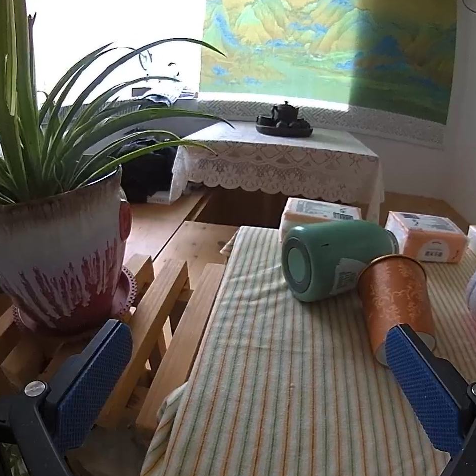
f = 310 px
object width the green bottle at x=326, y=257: 2.8 inches
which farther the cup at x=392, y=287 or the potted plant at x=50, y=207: the cup
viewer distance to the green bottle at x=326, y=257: 11.0 inches
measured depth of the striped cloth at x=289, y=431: 7.1 inches
